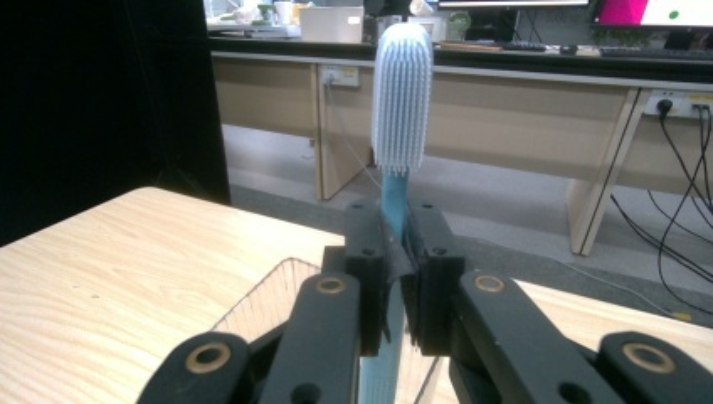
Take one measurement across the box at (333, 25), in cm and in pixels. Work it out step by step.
Physical span ≈ 24.5 cm
Endpoints: (301, 25), (362, 25)
Span in the image = 362 − 301 = 61 px
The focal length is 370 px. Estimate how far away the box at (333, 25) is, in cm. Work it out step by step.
Depth = focal length × physical span / span in the image = 370 × 24.5 / 61 = 148.6 cm
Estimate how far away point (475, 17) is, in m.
1.618
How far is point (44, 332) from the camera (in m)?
0.325
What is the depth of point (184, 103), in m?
1.274
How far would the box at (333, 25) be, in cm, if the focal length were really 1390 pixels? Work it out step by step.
Depth = focal length × physical span / span in the image = 1390 × 24.5 / 61 = 558.3 cm
